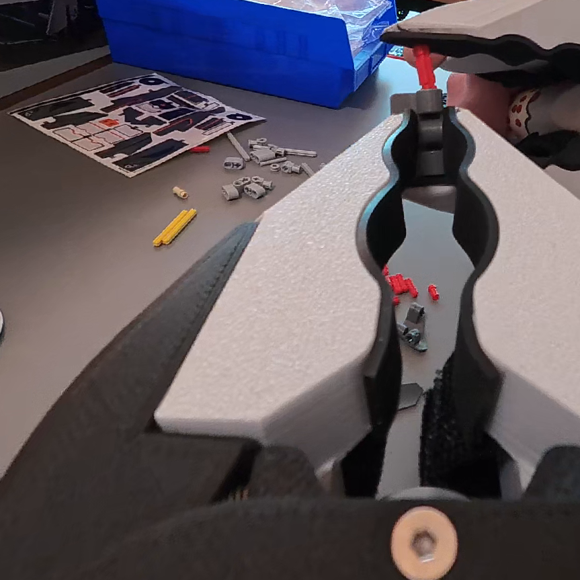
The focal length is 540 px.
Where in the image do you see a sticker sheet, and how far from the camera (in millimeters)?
(133, 121), 524 millimeters

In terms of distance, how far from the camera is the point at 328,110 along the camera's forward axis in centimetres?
56.4

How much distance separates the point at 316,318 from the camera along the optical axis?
0.080m

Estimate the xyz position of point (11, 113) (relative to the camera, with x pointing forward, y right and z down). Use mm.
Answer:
(528, -234, -164)

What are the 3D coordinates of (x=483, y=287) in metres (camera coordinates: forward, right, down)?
(0.078, 0.029, -0.001)

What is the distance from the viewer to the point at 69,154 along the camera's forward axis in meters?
0.479

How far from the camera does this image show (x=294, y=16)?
504mm

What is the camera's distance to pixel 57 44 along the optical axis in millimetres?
627

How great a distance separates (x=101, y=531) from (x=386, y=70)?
2.284ft

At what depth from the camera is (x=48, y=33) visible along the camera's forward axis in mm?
614

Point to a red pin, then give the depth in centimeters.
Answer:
(425, 68), 13.5 centimeters

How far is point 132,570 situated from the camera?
5.9cm

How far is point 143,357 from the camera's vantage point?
0.081 meters

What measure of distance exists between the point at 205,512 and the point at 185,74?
618 millimetres
